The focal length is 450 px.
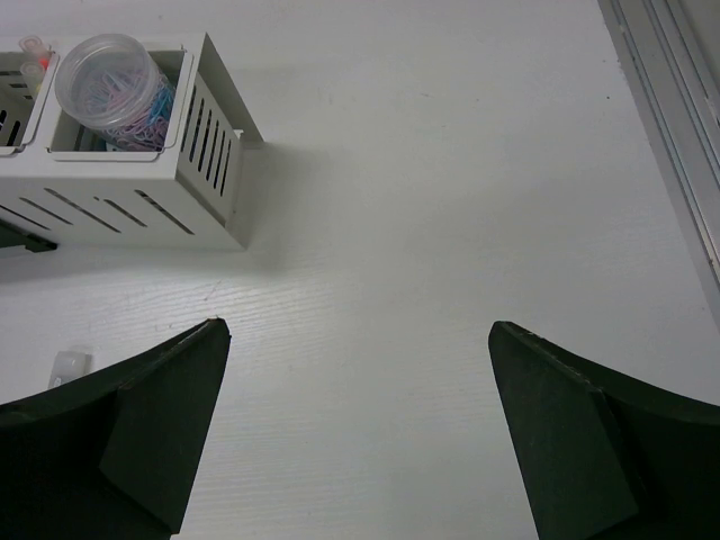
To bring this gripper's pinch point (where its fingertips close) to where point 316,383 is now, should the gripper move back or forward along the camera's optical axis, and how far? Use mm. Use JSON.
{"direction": "forward", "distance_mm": 185}

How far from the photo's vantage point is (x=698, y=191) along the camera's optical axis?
36.5cm

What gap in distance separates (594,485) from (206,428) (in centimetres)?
10.2

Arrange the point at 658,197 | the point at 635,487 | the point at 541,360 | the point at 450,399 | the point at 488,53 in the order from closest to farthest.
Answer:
the point at 635,487 < the point at 541,360 < the point at 450,399 < the point at 658,197 < the point at 488,53

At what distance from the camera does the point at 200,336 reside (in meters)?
0.13

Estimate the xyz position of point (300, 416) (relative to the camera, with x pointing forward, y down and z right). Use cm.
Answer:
(32.8, 11.0, -4.1)

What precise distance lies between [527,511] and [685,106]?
0.37 meters

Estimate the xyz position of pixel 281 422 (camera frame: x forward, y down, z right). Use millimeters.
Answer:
(328, 115, -55)

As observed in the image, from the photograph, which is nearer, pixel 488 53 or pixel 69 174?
pixel 69 174

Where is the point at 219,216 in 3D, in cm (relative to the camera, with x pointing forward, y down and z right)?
(33.6, -3.9, -10.3)

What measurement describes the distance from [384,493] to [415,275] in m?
0.16

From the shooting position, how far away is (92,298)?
0.37 metres

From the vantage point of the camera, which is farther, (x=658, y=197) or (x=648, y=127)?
(x=648, y=127)

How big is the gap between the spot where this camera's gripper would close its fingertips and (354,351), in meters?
0.20

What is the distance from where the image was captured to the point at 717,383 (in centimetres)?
30.9

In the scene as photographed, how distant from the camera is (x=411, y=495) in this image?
30.5 centimetres

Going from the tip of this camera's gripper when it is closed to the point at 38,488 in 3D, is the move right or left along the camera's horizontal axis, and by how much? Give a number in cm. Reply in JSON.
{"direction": "left", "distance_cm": 4.6}

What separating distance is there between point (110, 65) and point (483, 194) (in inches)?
11.01

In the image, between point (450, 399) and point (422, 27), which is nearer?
point (450, 399)

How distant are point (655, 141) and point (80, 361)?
51.7 cm

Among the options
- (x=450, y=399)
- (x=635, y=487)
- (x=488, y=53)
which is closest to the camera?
(x=635, y=487)

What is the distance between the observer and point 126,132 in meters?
0.26

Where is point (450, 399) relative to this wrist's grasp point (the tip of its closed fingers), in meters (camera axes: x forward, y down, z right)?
(0.173, 0.075, 0.069)

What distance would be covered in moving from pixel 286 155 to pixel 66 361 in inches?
9.73

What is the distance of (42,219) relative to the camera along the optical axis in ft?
1.09

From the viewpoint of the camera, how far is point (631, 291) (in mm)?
334

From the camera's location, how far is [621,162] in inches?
14.41
